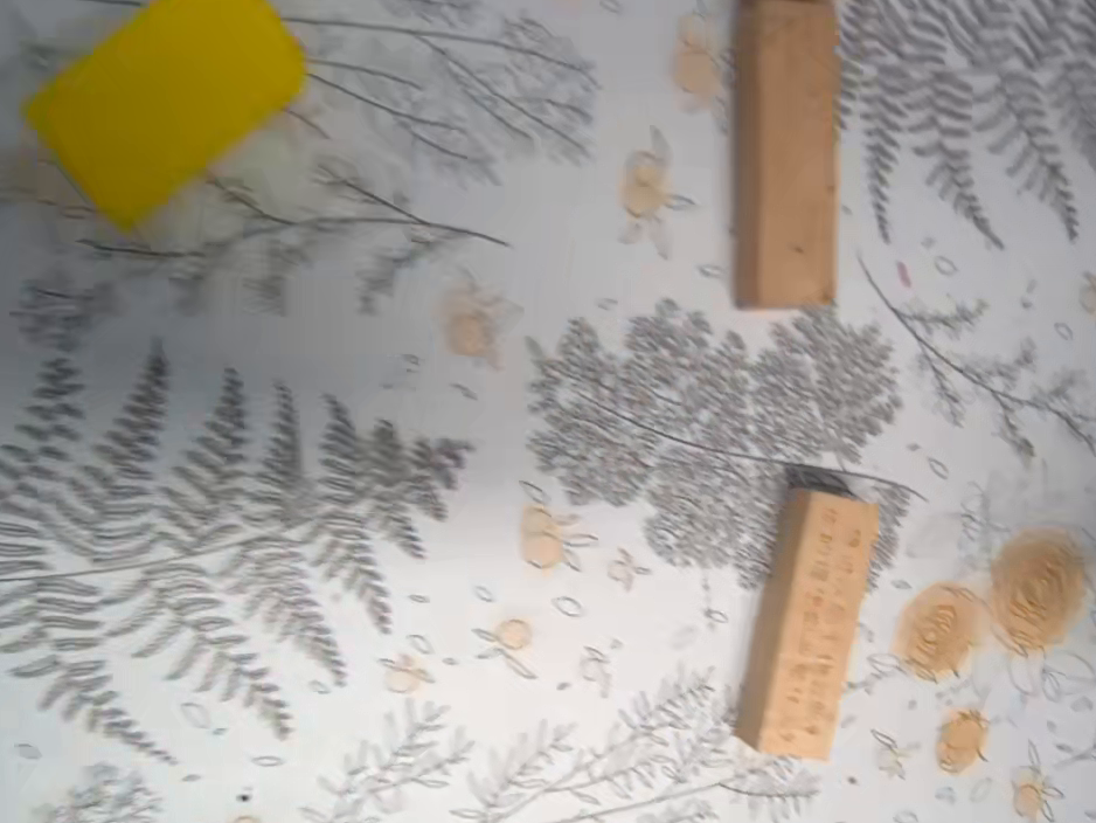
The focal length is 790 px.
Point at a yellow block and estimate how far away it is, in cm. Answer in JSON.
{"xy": [196, 71], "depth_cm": 17.8}
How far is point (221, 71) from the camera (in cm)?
17.9
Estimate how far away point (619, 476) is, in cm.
22.8
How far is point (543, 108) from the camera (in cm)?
21.1
